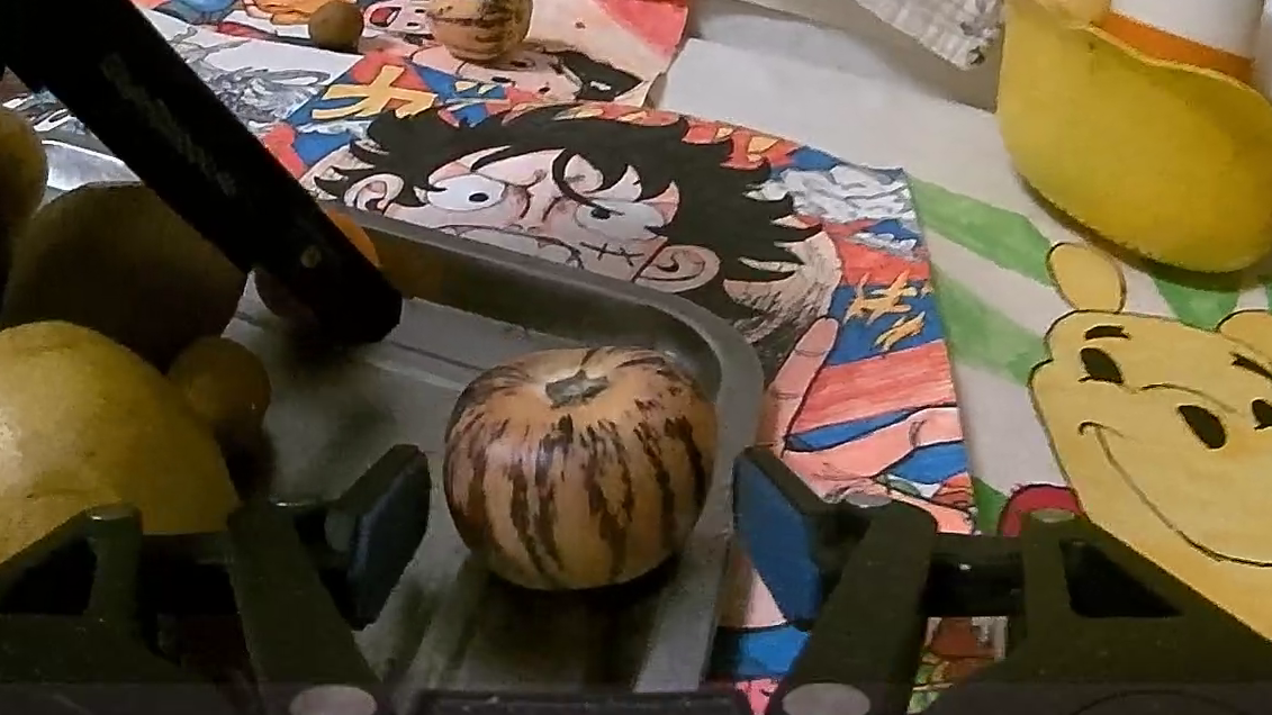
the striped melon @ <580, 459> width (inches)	1.7
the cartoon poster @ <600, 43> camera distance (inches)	19.0
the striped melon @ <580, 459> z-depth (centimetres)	12.5
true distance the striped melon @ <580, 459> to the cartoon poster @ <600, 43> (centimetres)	39.2
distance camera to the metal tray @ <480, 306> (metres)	0.250
